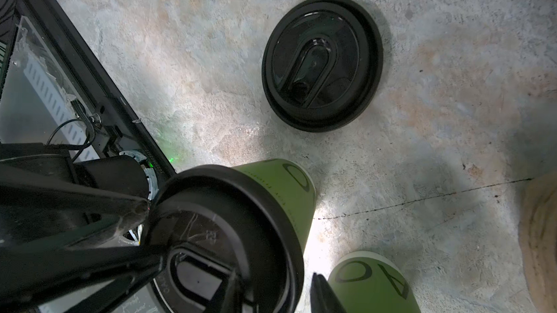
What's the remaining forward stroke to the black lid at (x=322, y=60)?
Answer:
Roughly 10.2 cm.
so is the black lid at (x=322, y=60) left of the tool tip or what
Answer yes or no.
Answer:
No.
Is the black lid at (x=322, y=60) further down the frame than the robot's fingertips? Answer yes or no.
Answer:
No.
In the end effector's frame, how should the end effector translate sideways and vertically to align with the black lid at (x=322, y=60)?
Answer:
3.5 cm to the right, 7.6 cm up.
